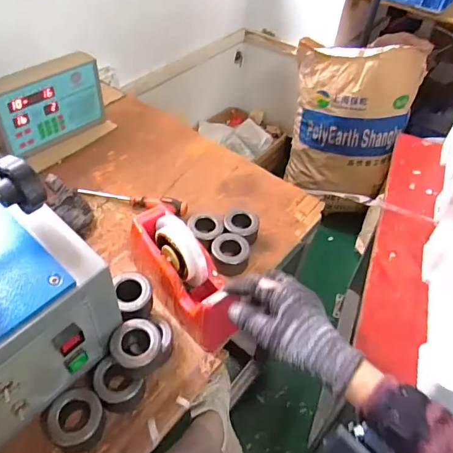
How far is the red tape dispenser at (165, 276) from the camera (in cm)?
59.4
